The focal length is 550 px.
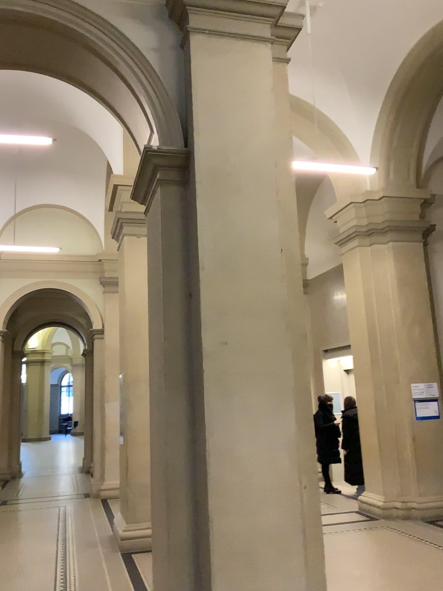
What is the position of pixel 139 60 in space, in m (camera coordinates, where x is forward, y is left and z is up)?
(3.44, 0.52, 1.48)

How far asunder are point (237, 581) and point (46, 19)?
3.40 meters

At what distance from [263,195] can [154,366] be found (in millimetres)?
1201

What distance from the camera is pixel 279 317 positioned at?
317 cm

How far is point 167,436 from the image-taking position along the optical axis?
10.4 feet

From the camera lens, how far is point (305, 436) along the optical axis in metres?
3.21

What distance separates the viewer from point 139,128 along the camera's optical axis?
158 inches

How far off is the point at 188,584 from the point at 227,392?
3.40 ft

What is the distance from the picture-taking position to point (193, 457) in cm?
310

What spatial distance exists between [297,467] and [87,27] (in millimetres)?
2921

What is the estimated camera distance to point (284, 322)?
10.4 ft

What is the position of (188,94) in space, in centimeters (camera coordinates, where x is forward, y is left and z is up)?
(335, 20, 123)

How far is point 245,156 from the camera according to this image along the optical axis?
333 centimetres

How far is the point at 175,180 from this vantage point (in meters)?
3.30

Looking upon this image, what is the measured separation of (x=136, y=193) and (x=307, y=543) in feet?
7.52

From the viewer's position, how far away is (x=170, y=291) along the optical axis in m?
3.20

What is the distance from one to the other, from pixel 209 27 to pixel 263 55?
400mm

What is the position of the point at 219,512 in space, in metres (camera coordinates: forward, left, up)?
(2.90, 0.01, -1.13)
